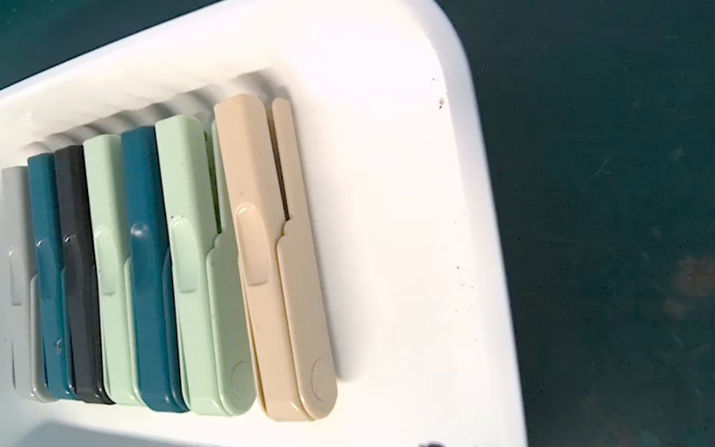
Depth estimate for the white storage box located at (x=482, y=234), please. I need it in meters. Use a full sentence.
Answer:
In this image, the depth of the white storage box located at (x=482, y=234) is roughly 0.163 m.
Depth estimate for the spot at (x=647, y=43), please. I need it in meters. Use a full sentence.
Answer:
In this image, the depth of the spot at (x=647, y=43) is roughly 0.207 m.
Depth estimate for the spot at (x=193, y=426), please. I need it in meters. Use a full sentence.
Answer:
In this image, the depth of the spot at (x=193, y=426) is roughly 0.293 m.
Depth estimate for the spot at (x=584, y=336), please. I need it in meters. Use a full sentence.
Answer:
In this image, the depth of the spot at (x=584, y=336) is roughly 0.217 m.
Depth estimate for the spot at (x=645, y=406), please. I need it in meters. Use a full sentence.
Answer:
In this image, the depth of the spot at (x=645, y=406) is roughly 0.210 m.
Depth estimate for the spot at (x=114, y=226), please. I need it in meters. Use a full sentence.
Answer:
In this image, the depth of the spot at (x=114, y=226) is roughly 0.268 m.
